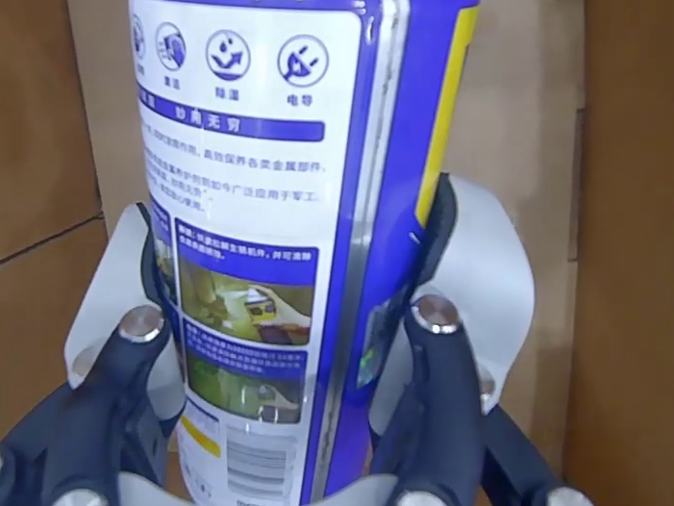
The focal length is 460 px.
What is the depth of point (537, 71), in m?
0.18
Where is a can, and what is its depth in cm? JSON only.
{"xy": [301, 10], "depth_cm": 6.4}
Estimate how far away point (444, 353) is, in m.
0.08
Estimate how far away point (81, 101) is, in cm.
22.0
